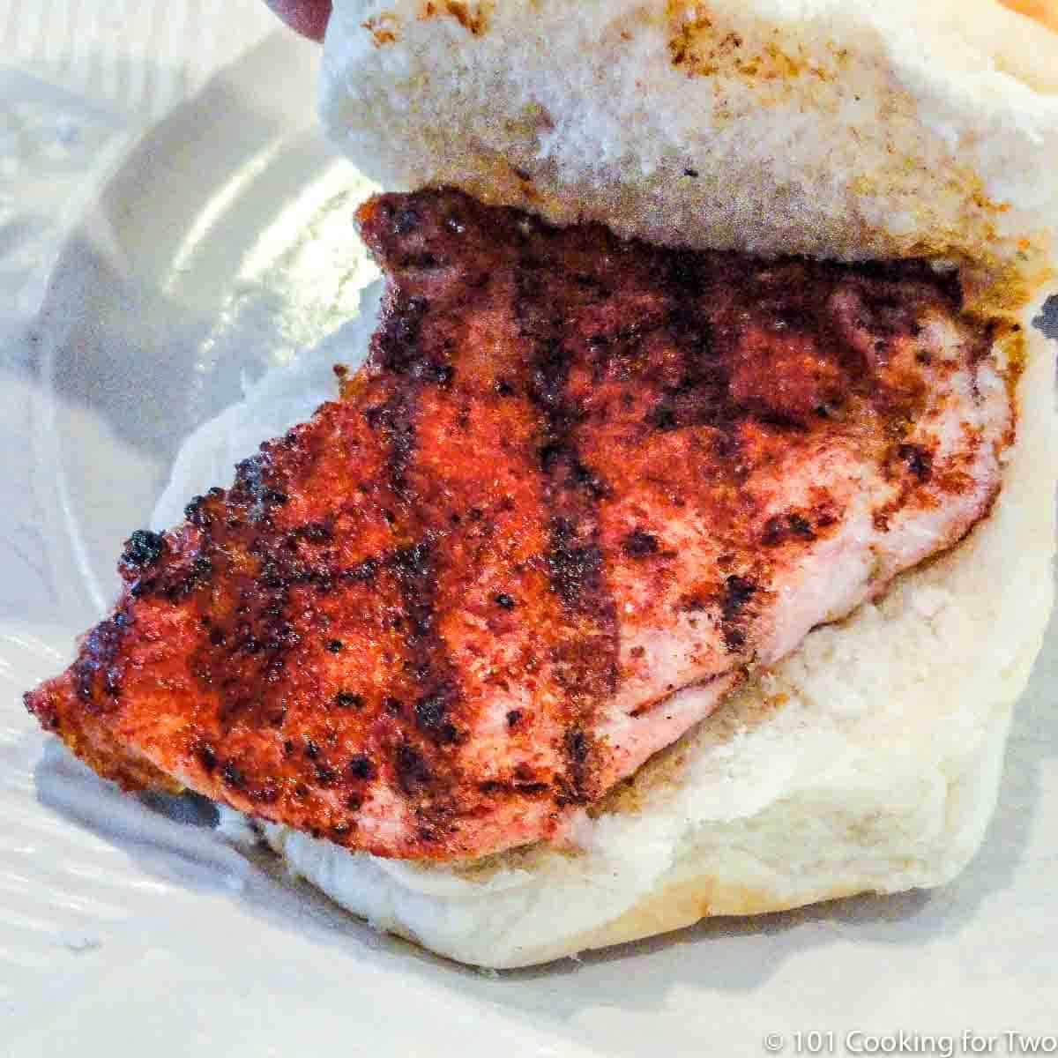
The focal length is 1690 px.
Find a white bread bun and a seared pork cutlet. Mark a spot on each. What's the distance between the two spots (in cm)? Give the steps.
White bread bun: pixel (757, 761), depth ≈ 20.1 cm
Seared pork cutlet: pixel (538, 532), depth ≈ 20.0 cm
Offset across the image ≈ 3.8 cm
Depth offset = 20.1 - 20.0 = 0.1 cm
Straight-line distance = sqrt(offset across the image^2 + depth offset^2) = sqrt(3.8^2 + 0.1^2) = 3.8 cm
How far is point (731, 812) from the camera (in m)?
0.199
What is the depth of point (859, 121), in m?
0.198
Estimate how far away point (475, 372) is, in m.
0.212
